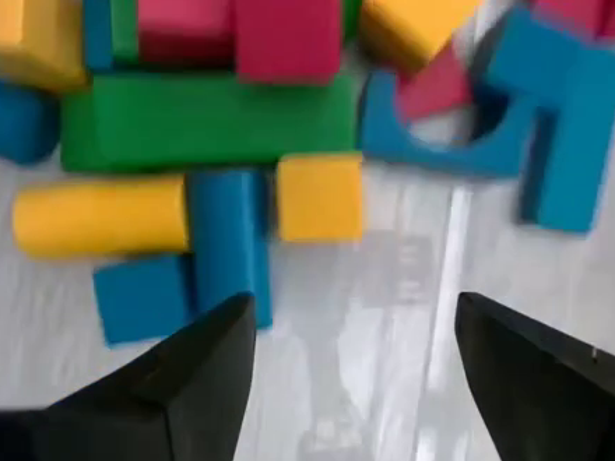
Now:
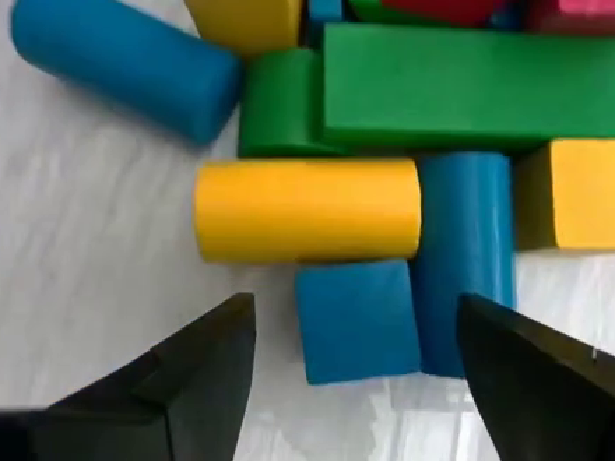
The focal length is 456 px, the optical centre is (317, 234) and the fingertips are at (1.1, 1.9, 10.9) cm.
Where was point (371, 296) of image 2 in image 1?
[151, 282]
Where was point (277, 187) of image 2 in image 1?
[75, 207]
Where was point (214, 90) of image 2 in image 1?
[23, 128]
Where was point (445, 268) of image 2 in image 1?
[209, 258]
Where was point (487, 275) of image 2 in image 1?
[240, 262]
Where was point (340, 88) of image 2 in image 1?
[111, 129]
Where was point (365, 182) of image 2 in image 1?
[141, 200]
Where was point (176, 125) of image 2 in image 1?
[3, 154]
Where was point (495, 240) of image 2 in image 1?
[246, 236]
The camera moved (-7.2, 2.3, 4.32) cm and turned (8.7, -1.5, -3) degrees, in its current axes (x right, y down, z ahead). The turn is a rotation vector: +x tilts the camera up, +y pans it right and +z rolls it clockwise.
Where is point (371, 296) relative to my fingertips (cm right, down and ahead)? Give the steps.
In image 1: (151, 282)
Lens distortion: small
Corrected for the turn = (151, 282) rotated by (-8.7, 1.5, 3) degrees = (156, 344)
Disparity in x = 156 − 371 = -215 px
Pixels from centre = 156 − 317 = -161 px
Depth = (focal length × move right − pixels from centre × move ahead) / disparity = (456 × (-7.2) − (-161) × 4.32) / (-215) = (-3283.2 − (-695.52)) / (-215) = -2587.68 / (-215) = 12.0 cm
Right of the camera = (x − centre x) × depth / focal length = (371 − 317) × 12.0 / 456 = 1.4 cm
Down from the camera = (y − centre y) × depth / focal length = (296 − 234) × 12.0 / 456 = 1.6 cm
Offset = (right, down, depth) − fingertips = (1.4, 1.6, 12.0) − (1.1, 1.9, 10.9) = (0.3, -0.3, 1.1) cm
Would the fingertips close on that exact spot? maybe
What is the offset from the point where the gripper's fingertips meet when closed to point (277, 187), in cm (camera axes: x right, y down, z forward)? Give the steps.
In image 1: (75, 207)
Lens distortion: small
Corrected for the turn = (75, 207) rotated by (-8.7, 1.5, 3) degrees = (90, 264)
Disparity in x = 90 − 277 = -187 px
Pixels from centre = 90 − 317 = -227 px
Depth = (focal length × move right − pixels from centre × move ahead) / disparity = (456 × (-7.2) − (-227) × 4.32) / (-187) = (-3283.2 − (-980.64)) / (-187) = -2302.56 / (-187) = 12.3 cm
Right of the camera = (x − centre x) × depth / focal length = (277 − 317) × 12.3 / 456 = -1.1 cm
Down from the camera = (y − centre y) × depth / focal length = (187 − 234) × 12.3 / 456 = -1.3 cm
Offset = (right, down, depth) − fingertips = (-1.1, -1.3, 12.3) − (1.1, 1.9, 10.9) = (-2.2, -3.2, 1.4) cm
Would the fingertips close on that exact spot? no
